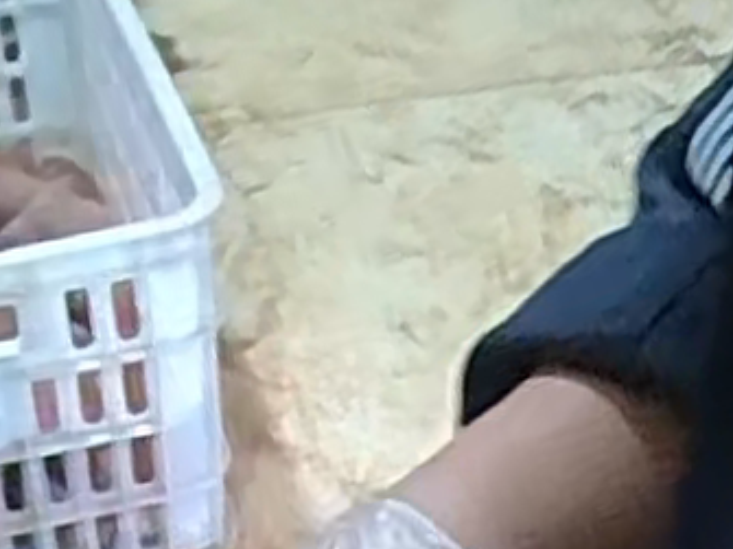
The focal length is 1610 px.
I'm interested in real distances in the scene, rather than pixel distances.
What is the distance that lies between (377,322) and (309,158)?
0.236 meters

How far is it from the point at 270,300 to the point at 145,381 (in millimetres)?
370

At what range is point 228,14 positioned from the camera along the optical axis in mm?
1612

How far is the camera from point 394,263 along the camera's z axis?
4.342 feet

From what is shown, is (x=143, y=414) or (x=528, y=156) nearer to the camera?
(x=143, y=414)

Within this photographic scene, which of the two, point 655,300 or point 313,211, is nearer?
point 655,300

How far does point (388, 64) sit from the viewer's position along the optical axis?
1553mm

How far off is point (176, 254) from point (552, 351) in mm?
516

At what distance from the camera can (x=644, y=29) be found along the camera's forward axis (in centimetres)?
162.0

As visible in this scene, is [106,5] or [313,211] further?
[313,211]

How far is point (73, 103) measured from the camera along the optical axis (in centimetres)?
130.7

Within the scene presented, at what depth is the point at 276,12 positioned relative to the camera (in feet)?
5.264

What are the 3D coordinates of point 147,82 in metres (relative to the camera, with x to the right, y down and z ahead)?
(-0.144, -0.127, 1.054)

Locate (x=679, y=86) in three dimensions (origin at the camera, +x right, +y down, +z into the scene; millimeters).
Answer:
(295, -178, 1526)

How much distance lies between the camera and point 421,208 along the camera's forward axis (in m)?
1.384

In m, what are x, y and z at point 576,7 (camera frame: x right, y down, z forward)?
(0.214, -0.272, 1.644)

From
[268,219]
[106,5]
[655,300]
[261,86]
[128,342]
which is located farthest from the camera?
[261,86]

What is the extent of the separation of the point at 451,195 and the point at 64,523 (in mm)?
539

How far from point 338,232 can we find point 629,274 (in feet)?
3.142

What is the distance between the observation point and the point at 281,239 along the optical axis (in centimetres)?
134.0

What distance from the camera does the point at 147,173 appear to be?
40.11 inches

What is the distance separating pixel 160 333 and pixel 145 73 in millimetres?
215

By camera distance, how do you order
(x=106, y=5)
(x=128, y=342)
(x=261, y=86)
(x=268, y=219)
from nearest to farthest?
(x=128, y=342) → (x=106, y=5) → (x=268, y=219) → (x=261, y=86)
